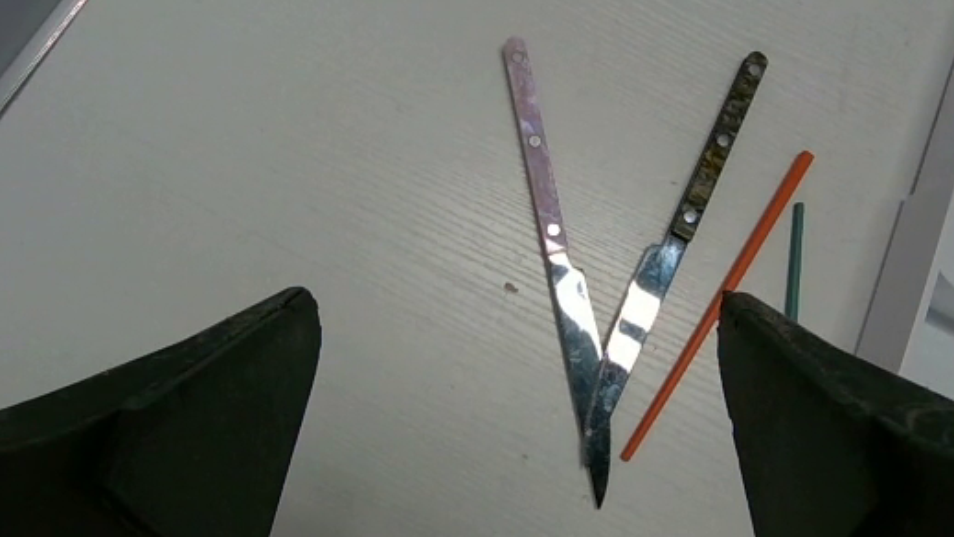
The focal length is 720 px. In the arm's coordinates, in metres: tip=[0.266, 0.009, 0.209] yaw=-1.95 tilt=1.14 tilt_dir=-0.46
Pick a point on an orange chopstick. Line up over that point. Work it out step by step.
Orange chopstick: pixel (802, 160)
Going straight down, the gripper lands at: (455, 363)
Error right in the picture ≈ 0.181 m
Error up in the picture ≈ 0.110 m
Picture right, in the arm's axes = (cos(yaw), sin(yaw)) = (cos(-1.95), sin(-1.95)) = (-0.370, -0.929)
Picture up, in the arm's axes = (-sin(yaw), cos(yaw)) = (0.929, -0.370)
Move = error right × picture right + error up × picture up = 0.181 × (-0.370, -0.929) + 0.110 × (0.929, -0.370) = (0.035, -0.209) m
Goal = tip + move = (0.266, 0.009) + (0.035, -0.209) = (0.301, -0.200) m
Length of the move = √(0.035² + (-0.209)²) = 0.212 m
Lined up before moving (within 0.02 m)? 0.212 ≥ 0.02, so no
